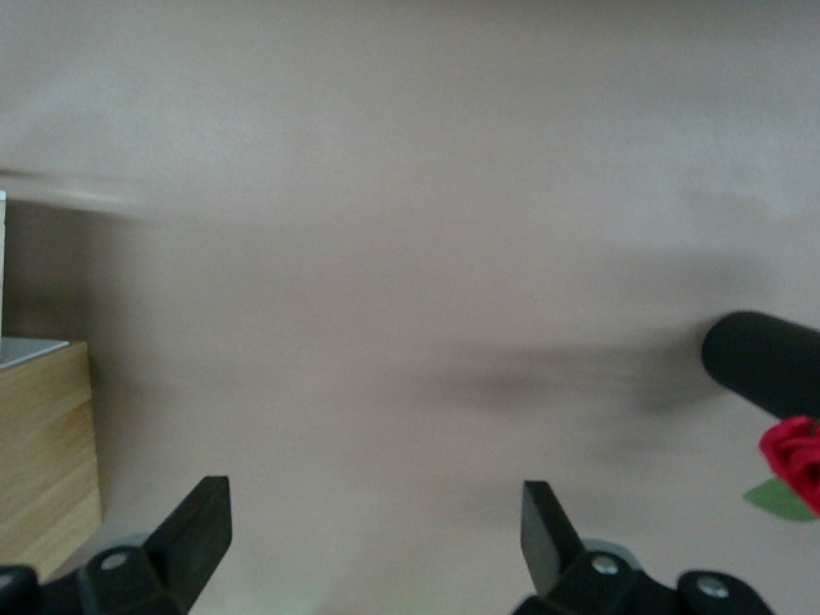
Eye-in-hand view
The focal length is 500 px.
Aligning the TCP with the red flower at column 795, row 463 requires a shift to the right.
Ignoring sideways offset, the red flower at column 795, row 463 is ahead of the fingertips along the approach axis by 12.0 cm.
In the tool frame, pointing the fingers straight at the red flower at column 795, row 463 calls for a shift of 23.8 cm right and 4.6 cm down.
